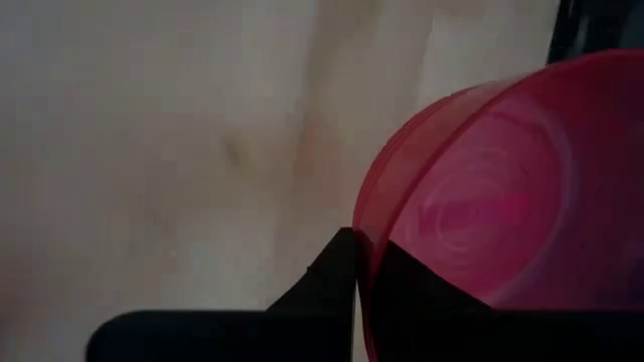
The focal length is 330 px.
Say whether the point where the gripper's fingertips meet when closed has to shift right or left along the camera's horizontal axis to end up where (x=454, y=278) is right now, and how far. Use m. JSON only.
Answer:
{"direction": "right", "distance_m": 0.045}

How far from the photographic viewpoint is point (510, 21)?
263 millimetres

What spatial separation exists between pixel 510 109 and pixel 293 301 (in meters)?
0.107

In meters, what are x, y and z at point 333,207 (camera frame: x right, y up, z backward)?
(0.006, -0.017, -0.227)

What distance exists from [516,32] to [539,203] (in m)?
0.200

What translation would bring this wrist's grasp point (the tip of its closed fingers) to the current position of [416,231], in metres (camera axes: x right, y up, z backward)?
(0.026, 0.000, -0.019)

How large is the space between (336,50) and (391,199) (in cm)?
15.7

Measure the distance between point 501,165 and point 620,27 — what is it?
1.026ft

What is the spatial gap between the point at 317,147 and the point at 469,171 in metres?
0.111

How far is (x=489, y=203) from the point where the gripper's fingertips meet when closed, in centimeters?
6.2

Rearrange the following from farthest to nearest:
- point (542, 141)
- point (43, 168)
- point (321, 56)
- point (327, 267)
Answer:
point (321, 56) → point (43, 168) → point (542, 141) → point (327, 267)

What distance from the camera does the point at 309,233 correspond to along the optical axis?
0.223 meters

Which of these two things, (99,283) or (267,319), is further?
(99,283)

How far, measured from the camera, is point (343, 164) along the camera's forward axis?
226 millimetres

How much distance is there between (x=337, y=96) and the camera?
21.8cm

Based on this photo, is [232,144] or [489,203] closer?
[489,203]

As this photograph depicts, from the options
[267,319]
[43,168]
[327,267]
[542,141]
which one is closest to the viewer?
[267,319]

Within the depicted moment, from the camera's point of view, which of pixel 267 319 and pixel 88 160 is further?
pixel 88 160

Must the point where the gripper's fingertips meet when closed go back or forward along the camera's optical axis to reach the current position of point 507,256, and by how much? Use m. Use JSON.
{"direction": "forward", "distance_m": 0.031}

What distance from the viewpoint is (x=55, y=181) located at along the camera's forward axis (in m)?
0.168

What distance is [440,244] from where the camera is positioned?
0.133m

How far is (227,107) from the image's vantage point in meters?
0.194

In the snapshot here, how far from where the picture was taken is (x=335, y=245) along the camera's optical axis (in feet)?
0.285

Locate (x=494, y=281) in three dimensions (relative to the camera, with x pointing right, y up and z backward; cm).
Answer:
(7.4, -4.3, -14.2)

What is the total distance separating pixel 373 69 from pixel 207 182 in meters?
0.134

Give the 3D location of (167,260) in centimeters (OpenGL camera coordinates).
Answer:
(-9.3, -4.6, -19.2)

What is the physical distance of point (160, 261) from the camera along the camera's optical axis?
0.627ft
